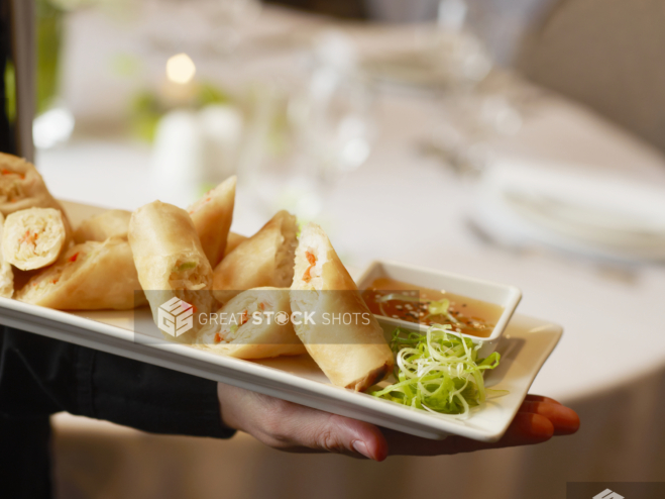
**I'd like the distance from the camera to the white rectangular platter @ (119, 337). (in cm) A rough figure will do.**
approx. 61 cm

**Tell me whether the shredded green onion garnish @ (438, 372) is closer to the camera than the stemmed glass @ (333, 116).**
yes

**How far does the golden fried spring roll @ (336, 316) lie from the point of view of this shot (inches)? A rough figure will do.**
approx. 24 in

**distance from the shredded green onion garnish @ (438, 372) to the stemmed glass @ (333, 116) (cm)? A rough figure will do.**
approx. 63 cm

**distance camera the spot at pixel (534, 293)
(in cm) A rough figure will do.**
approx. 112 cm

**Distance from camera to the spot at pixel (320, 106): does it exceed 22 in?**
yes

